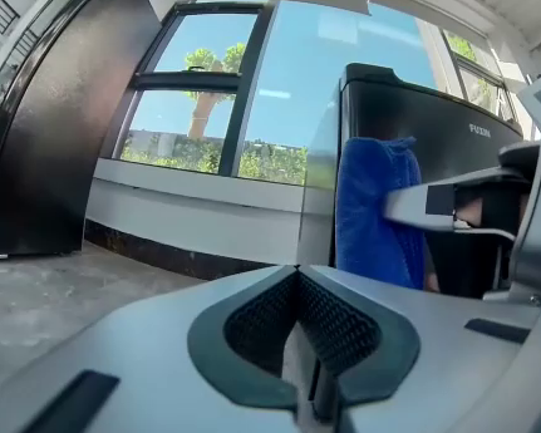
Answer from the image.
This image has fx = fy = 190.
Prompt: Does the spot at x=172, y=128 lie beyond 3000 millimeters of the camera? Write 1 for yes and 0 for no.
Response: 0

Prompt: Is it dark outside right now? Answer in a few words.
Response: No, it's bright daylight.

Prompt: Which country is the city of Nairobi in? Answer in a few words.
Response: Kenya

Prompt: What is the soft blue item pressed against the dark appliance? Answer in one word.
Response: Cloth

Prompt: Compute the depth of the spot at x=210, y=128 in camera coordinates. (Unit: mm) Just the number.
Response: 1111

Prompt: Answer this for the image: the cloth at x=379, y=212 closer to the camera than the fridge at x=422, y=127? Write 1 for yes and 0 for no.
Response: 1

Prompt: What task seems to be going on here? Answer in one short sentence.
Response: A gripper seems to be wiping down the black appliance.

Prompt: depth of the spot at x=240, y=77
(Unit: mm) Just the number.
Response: 975

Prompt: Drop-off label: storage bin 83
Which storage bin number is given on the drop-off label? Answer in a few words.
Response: Bin 83

